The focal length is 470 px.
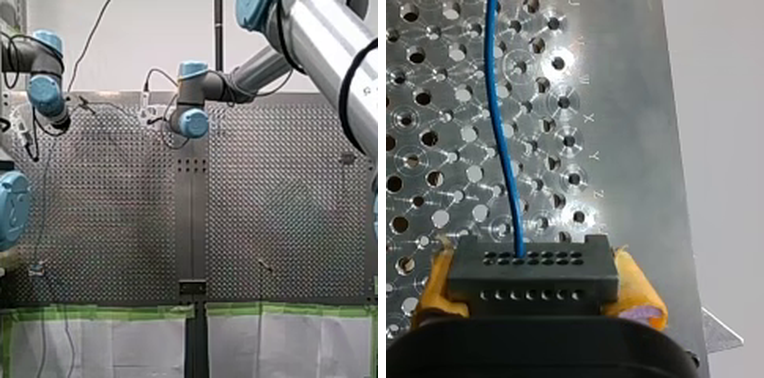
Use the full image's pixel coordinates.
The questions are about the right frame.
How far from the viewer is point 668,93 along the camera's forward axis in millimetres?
264

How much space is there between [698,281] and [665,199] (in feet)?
0.192

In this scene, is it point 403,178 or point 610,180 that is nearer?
point 403,178

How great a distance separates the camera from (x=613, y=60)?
256mm

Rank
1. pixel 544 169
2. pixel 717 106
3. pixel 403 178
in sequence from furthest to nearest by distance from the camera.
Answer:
pixel 717 106
pixel 544 169
pixel 403 178

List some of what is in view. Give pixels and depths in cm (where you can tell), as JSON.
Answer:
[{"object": "black connector", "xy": [536, 287], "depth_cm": 11.8}, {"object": "blue cable", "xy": [500, 142]}]

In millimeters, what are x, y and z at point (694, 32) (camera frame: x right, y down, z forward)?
(66, -88, 280)

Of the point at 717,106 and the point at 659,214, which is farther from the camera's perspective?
the point at 717,106

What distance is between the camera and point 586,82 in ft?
0.823

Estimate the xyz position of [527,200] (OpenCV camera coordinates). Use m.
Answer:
(-0.024, 0.006, 0.240)

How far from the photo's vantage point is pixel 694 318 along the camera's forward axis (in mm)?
266

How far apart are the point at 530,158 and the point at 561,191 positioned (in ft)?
0.078

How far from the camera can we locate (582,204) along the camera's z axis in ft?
0.816

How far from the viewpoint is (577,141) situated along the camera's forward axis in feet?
0.816

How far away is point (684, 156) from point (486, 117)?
11.7cm

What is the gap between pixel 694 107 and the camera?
282 mm

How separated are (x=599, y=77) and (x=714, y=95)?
0.075 m

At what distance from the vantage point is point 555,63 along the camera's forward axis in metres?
0.246
